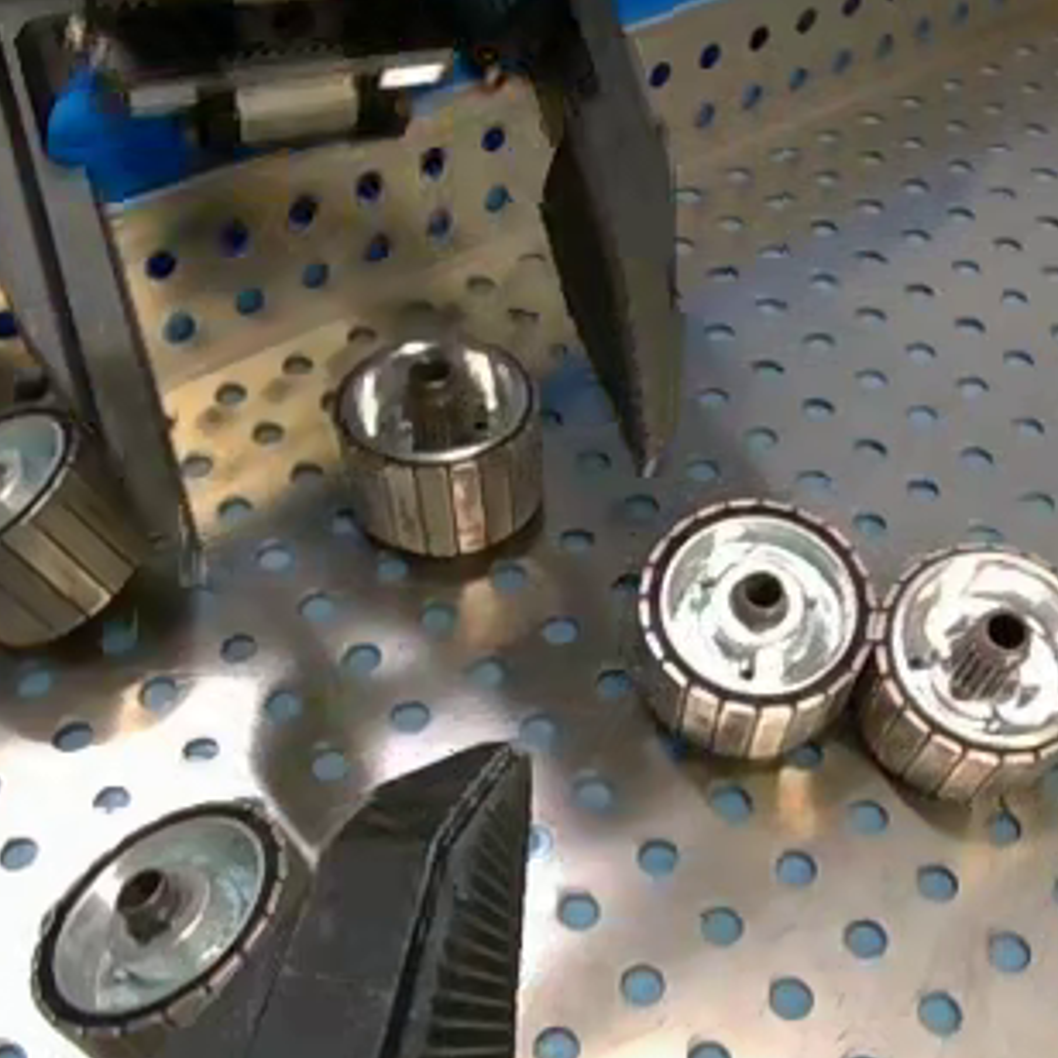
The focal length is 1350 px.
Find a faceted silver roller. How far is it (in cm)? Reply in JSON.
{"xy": [753, 606], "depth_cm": 21.6}
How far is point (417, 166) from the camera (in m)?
0.279
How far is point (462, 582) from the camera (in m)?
0.248
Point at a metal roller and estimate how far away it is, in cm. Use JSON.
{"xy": [991, 657], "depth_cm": 20.5}
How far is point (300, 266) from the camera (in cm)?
27.8
